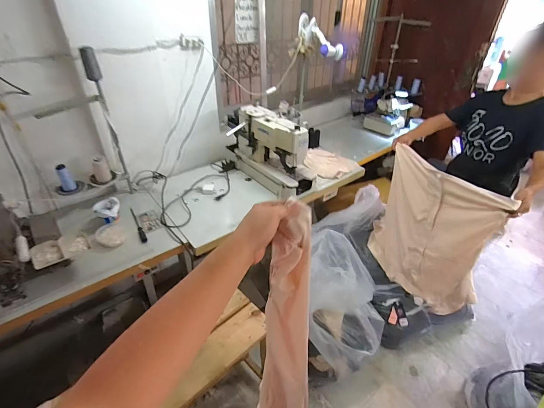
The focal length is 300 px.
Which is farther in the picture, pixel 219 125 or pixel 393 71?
pixel 393 71

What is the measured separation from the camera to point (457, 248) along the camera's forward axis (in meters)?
1.249

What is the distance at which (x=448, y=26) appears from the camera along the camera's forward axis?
2.087m

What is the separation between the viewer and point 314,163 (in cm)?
169.6

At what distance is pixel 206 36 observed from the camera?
1.578 meters

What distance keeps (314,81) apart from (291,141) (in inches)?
61.39

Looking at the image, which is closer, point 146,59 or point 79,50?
point 79,50

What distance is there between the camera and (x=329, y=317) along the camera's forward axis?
1.425 meters

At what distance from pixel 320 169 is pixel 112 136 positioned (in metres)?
1.055

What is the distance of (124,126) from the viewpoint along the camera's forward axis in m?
1.393

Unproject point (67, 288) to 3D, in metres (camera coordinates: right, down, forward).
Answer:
(-0.708, 0.294, 1.035)

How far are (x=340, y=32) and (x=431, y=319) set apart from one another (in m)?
2.169

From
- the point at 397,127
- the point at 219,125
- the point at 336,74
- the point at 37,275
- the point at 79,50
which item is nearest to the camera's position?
the point at 37,275

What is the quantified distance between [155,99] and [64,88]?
37.0 cm

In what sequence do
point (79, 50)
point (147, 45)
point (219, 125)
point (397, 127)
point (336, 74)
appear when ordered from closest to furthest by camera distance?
point (79, 50) → point (147, 45) → point (219, 125) → point (397, 127) → point (336, 74)

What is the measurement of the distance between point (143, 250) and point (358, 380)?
1186 millimetres

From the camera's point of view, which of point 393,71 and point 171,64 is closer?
point 171,64

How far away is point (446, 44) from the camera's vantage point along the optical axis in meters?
2.175

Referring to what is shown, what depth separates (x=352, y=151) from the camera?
9.148 ft

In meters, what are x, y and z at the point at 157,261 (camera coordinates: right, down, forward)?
(-0.453, 0.226, 1.184)

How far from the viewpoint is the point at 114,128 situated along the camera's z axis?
135.3cm

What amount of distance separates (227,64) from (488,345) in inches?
92.48

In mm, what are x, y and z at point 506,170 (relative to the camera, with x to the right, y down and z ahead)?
(1037, -146, 1324)
